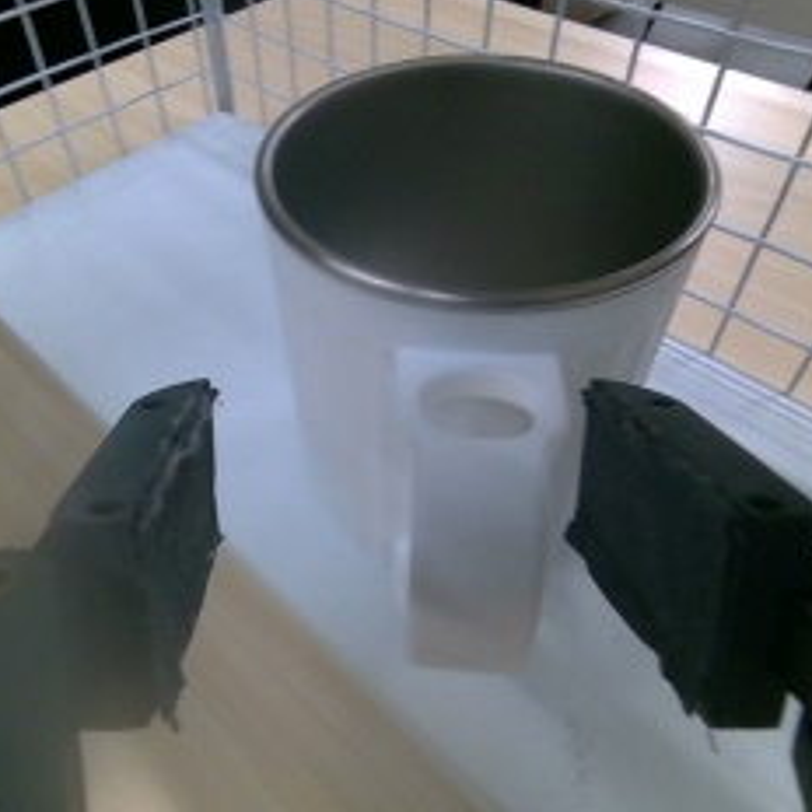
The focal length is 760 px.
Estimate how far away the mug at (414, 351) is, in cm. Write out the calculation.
True span ≈ 12.1 cm
Opposite edges: (341, 523), (539, 60)
Span in the image = √((539 - 341)² + (523 - 60)²) = 504 px
Distance = focal length × true span / span in the image = 760 × 12.1 / 504 = 18.2 cm
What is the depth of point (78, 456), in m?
0.253
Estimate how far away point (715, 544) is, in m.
0.075
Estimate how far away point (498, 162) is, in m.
0.189
